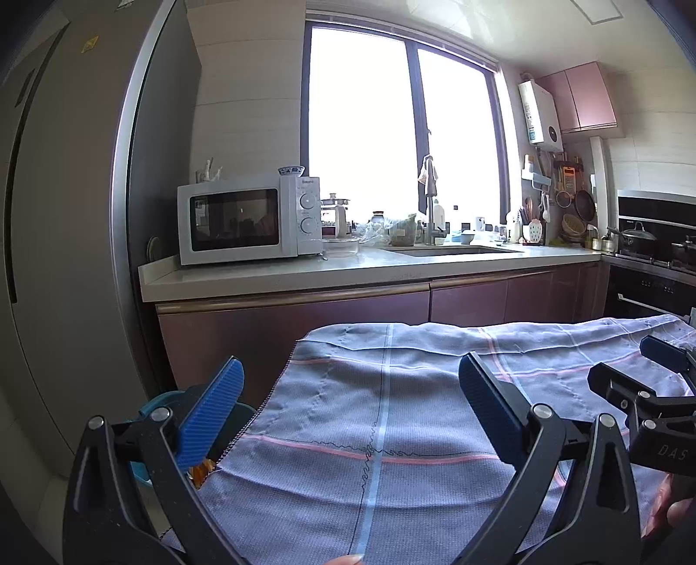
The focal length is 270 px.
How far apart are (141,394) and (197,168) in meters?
0.907

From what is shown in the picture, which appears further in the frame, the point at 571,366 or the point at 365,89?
the point at 365,89

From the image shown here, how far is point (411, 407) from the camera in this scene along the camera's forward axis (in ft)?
0.836

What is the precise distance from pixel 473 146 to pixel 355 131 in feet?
2.699

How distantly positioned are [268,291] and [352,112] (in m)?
1.120

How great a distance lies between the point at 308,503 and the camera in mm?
137

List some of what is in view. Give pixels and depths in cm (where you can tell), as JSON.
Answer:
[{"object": "grey-blue checked cloth", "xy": [391, 417], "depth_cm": 24.0}, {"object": "kitchen counter", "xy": [348, 269], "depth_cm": 62.2}, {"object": "tall grey fridge", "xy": [65, 217]}, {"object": "white microwave", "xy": [248, 217], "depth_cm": 71.1}, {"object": "teal trash bin", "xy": [161, 403]}]

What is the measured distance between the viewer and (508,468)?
147mm

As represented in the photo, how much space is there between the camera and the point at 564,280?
946mm

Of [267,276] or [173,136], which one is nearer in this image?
[267,276]

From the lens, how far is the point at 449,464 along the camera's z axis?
0.168 meters

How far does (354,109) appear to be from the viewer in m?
1.201

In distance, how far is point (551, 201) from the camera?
150.2 centimetres

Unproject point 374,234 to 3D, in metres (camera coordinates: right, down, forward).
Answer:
(0.101, -0.210, 1.165)

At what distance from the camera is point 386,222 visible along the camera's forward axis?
1181 mm

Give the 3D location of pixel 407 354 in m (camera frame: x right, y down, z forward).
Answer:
(0.075, 0.099, 0.347)

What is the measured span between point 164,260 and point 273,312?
0.361m

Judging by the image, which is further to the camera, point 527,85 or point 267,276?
point 527,85
